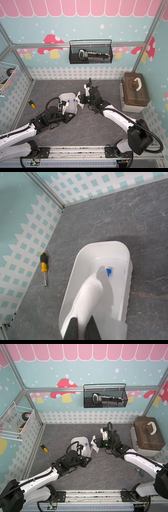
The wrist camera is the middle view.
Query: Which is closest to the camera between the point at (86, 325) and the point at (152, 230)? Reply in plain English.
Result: The closer one is the point at (86, 325).
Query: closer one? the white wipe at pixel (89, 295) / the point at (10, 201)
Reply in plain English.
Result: The white wipe at pixel (89, 295), it seems.
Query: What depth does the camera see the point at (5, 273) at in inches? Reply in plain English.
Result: I'd estimate 23.5 in.
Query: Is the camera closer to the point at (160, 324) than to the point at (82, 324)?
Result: No.
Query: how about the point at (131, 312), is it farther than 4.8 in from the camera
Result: Yes.
